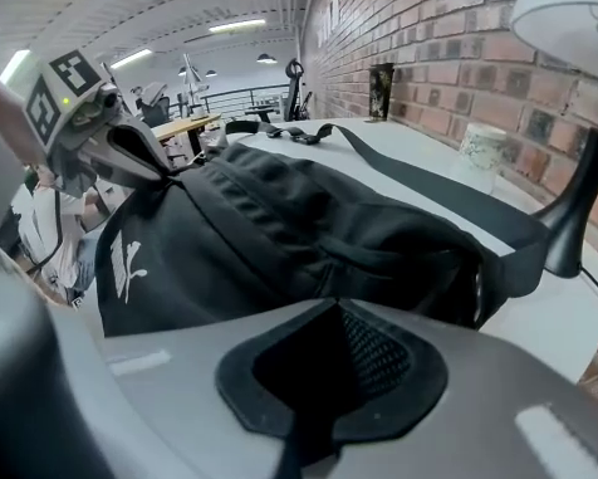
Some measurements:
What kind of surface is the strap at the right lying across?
It is lying across a white tabletop.

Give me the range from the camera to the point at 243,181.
Estimated at 16.3cm.

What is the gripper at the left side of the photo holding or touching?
Part of a black fabric bag

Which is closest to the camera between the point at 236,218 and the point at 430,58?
It's the point at 236,218.

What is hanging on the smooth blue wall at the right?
The wall is brick, not smooth and blue

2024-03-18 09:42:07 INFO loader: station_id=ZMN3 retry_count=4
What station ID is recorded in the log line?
The station ID recorded is ZMN3.

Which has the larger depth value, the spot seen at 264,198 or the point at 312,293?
The spot seen at 264,198 is further.

